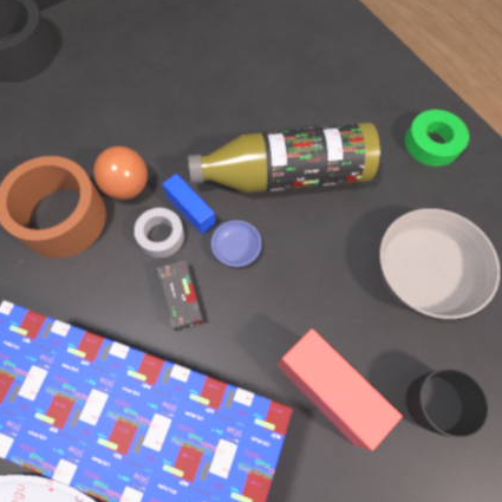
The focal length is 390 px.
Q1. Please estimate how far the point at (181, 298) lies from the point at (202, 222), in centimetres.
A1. 8

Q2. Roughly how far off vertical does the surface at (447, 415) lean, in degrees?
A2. 90

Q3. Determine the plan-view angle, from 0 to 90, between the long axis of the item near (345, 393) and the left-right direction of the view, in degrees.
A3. 45

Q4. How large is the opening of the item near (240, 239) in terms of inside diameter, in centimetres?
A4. 5

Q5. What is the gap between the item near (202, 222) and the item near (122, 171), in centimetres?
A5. 2

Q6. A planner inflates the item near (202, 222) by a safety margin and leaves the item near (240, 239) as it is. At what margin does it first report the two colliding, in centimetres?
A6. 1

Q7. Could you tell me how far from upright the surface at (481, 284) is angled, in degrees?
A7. 21

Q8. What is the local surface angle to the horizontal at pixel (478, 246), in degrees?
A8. 70

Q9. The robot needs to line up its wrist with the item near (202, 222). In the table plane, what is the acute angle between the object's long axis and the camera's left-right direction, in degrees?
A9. 48

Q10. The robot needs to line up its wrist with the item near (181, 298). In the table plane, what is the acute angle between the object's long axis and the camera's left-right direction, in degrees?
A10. 72

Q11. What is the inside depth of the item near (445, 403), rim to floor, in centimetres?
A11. 4

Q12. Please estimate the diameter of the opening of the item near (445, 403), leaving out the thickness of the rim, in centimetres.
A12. 6

